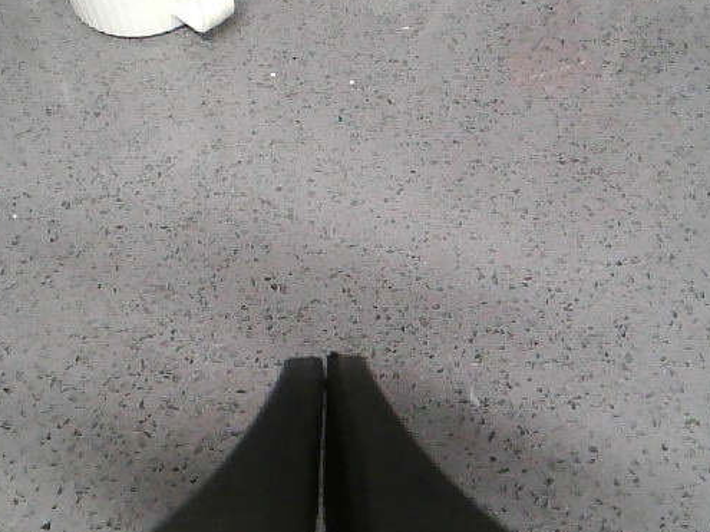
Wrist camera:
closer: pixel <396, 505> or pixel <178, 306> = pixel <396, 505>
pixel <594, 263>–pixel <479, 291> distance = 0.05 m
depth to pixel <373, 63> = 0.34 m
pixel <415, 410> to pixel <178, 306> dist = 0.10 m
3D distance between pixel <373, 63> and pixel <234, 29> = 0.08 m
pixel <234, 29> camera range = 0.35 m
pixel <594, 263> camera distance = 0.28 m
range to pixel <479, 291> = 0.27 m
